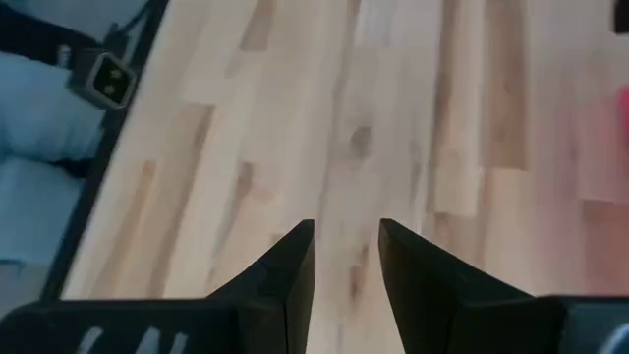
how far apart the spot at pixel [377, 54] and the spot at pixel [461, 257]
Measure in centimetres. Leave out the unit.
21.4
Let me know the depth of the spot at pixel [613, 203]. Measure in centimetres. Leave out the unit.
27.2
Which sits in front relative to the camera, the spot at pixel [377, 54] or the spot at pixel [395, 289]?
spot at pixel [395, 289]
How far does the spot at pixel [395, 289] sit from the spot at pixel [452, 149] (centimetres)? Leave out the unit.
24.1
